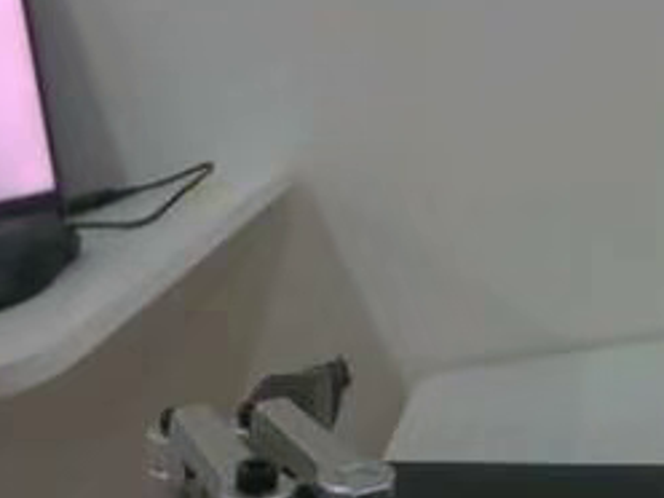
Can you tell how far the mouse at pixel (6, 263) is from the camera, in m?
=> About 0.566 metres.
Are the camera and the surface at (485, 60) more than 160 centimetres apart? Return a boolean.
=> False
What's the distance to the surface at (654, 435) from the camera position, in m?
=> About 0.578 metres.
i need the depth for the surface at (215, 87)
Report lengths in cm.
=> About 75.6 centimetres.
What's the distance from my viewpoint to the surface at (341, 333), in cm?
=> About 79.5 centimetres.
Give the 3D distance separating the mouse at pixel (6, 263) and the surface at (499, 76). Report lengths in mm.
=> About 366 millimetres.
